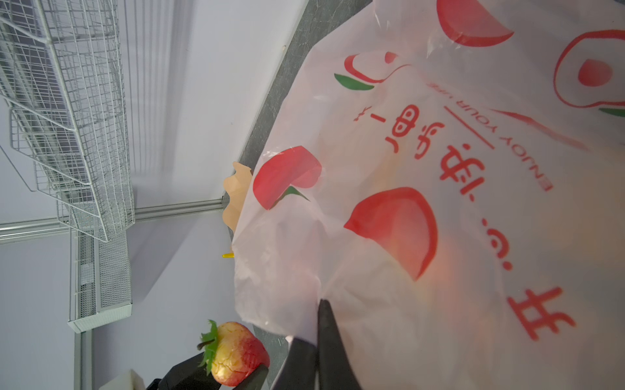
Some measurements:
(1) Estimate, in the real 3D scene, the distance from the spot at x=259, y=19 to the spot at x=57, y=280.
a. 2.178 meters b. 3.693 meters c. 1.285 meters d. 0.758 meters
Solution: d.
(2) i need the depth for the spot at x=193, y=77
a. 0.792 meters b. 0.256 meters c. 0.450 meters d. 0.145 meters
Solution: c.
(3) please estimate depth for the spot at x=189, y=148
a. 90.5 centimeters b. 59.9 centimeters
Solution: b.
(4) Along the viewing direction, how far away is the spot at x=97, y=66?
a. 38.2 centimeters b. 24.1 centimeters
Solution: b.
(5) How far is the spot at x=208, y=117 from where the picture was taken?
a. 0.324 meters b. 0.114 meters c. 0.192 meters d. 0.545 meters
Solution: d.
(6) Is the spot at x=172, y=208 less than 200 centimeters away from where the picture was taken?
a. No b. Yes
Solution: b.
